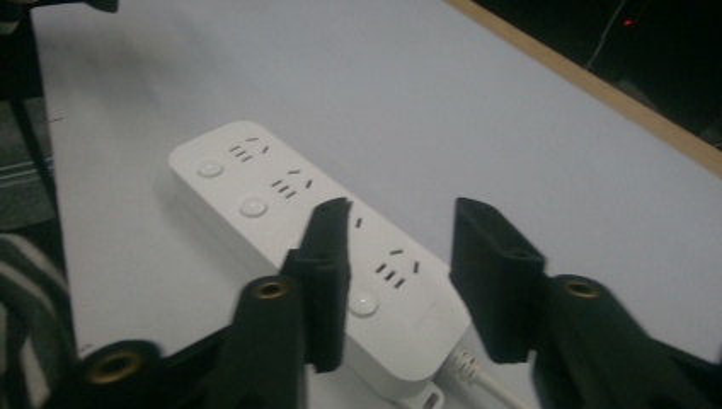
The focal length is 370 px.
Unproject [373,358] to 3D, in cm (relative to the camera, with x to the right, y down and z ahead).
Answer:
(0.6, 7.0, 16.7)

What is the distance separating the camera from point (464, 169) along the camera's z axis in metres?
0.312

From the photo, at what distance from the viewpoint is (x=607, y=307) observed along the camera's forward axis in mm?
63

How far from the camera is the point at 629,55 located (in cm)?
182.7

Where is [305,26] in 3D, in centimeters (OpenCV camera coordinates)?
(-6.7, -21.8, 45.3)

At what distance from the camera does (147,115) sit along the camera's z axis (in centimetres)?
30.6

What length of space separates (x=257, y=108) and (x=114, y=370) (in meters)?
0.302

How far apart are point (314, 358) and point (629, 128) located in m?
0.448

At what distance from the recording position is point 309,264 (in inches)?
2.86

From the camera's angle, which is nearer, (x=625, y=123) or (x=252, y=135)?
(x=252, y=135)

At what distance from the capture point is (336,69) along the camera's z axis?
39.5 centimetres

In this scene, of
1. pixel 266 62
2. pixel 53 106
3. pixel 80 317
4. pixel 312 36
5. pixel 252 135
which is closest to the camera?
pixel 80 317

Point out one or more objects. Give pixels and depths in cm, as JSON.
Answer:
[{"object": "white plastic four-outlet power strip", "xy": [292, 230], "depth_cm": 20.8}]

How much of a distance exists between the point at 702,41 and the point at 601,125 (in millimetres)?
1815

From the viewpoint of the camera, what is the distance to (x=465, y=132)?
0.348m

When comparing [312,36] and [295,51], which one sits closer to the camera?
[295,51]

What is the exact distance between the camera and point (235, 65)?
374 millimetres

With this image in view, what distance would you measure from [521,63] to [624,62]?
1855 millimetres
